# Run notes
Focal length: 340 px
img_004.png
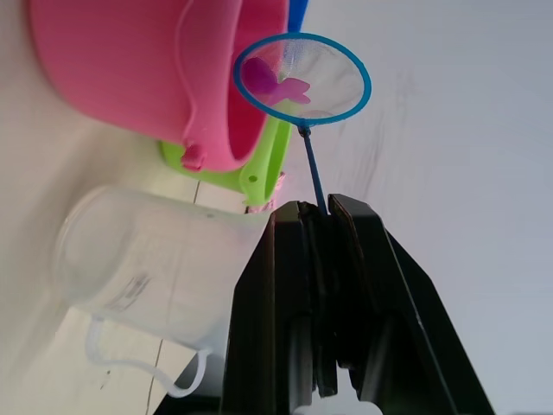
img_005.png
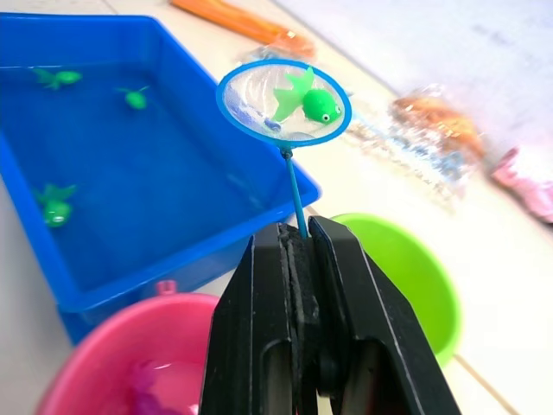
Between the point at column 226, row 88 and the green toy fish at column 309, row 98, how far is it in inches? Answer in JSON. {"estimate_in": 1.8}
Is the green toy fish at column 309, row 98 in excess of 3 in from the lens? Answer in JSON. {"estimate": true}
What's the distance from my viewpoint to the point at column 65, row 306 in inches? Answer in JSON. {"estimate_in": 6.4}
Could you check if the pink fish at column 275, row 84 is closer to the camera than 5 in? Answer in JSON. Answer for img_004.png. {"estimate": false}
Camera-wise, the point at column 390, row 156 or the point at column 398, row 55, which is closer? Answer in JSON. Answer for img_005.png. {"estimate": "point at column 390, row 156"}
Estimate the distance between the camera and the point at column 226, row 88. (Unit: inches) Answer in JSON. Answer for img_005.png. {"estimate_in": 7.4}
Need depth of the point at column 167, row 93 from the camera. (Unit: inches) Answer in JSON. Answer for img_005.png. {"estimate_in": 14.6}
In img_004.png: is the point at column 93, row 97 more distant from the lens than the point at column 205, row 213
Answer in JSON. {"estimate": false}
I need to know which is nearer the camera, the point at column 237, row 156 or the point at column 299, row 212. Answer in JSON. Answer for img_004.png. {"estimate": "point at column 299, row 212"}
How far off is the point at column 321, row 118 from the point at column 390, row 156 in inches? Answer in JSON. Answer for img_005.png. {"estimate_in": 13.0}
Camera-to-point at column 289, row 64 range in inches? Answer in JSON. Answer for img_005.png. {"estimate_in": 7.9}
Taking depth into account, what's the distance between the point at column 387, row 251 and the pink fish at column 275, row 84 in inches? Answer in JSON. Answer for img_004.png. {"estimate_in": 6.0}
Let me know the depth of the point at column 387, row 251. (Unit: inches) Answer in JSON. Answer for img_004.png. {"estimate_in": 2.6}
